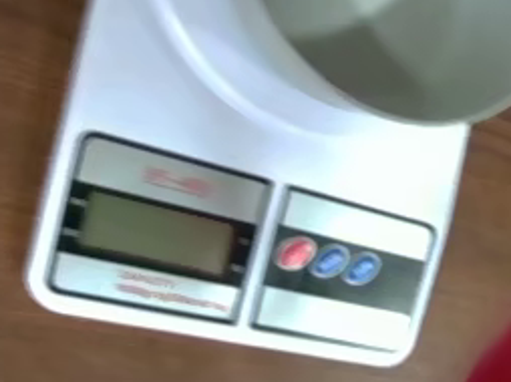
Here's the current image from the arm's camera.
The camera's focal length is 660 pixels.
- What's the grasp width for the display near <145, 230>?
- 1.8 centimetres
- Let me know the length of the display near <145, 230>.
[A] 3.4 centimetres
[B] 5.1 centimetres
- [B]
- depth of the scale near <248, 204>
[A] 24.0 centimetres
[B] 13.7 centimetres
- [A]
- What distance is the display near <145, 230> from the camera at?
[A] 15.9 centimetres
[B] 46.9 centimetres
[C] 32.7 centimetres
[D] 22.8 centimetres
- [D]
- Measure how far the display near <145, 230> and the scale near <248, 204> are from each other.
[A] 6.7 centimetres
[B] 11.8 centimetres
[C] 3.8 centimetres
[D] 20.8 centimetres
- [C]
